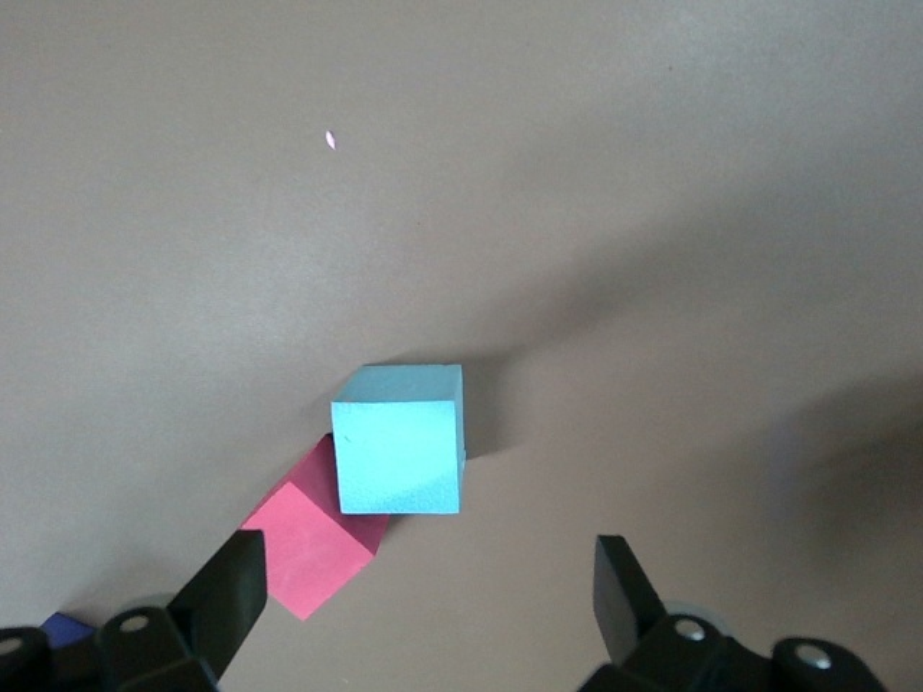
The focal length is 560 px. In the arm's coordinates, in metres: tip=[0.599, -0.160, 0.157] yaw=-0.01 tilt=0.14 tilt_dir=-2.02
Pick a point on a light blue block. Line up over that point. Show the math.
Light blue block: pixel (401, 459)
Where the gripper would land: (457, 437)
Error right in the picture ≈ -0.027 m
Error up in the picture ≈ -0.011 m
Picture right, in the arm's axes = (cos(yaw), sin(yaw)) = (cos(-0.01), sin(-0.01)) = (1.000, -0.010)
Picture up, in the arm's axes = (-sin(yaw), cos(yaw)) = (0.010, 1.000)
Move = error right * picture right + error up * picture up = -0.027 * (1.000, -0.010) + (-0.011) * (0.010, 1.000) = (-0.027, -0.011) m
Goal = tip + move = (0.599, -0.160) + (-0.027, -0.011) = (0.572, -0.171) m
Length of the move = sqrt((-0.027)^2 + (-0.011)^2) = 0.029 m
Lined up before moving (within 0.02 m)? 0.029 >= 0.02, so no
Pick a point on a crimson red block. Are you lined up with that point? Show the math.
Crimson red block: pixel (310, 548)
Where the gripper would land: (457, 437)
Error right in the picture ≈ -0.077 m
Error up in the picture ≈ -0.063 m
Picture right, in the arm's axes = (cos(yaw), sin(yaw)) = (cos(-0.01), sin(-0.01)) = (1.000, -0.010)
Picture up, in the arm's axes = (-sin(yaw), cos(yaw)) = (0.010, 1.000)
Move = error right * picture right + error up * picture up = -0.077 * (1.000, -0.010) + (-0.063) * (0.010, 1.000) = (-0.078, -0.062) m
Goal = tip + move = (0.599, -0.160) + (-0.078, -0.062) = (0.521, -0.222) m
Length of the move = sqrt((-0.078)^2 + (-0.062)^2) = 0.100 m
Lined up (within 0.02 m)? 0.100 >= 0.02, so no
